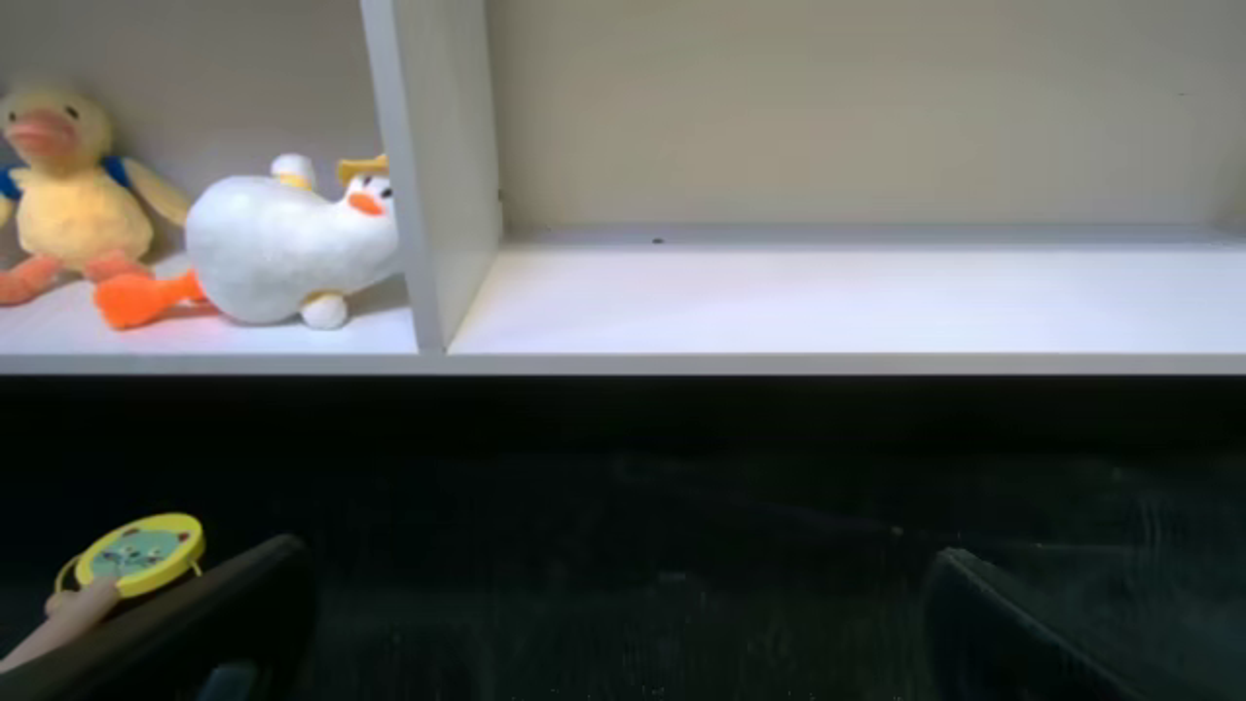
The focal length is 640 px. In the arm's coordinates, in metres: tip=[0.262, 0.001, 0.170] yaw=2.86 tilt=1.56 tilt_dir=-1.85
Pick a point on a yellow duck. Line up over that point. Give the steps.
Yellow duck: pixel (84, 224)
Where the gripper would land: below the picture
Gap right in the picture: about -0.330 m
Gap up in the picture: about 0.295 m
Picture right, in the arm's axes = (cos(yaw), sin(yaw)) = (cos(2.86), sin(2.86)) = (-0.961, 0.278)
Picture up, in the arm's axes = (-sin(yaw), cos(yaw)) = (-0.278, -0.961)
Move = gap right * picture right + gap up * picture up = -0.330 * (-0.961, 0.278) + 0.295 * (-0.278, -0.961) = (0.235, -0.375) m
Goal = tip + move = (0.262, 0.001) + (0.235, -0.375) = (0.497, -0.374) m
Distance to move = sqrt(0.235^2 + (-0.375)^2) = 0.443 m
Lined up before the move (within 0.02 m)? 0.443 >= 0.02, so no
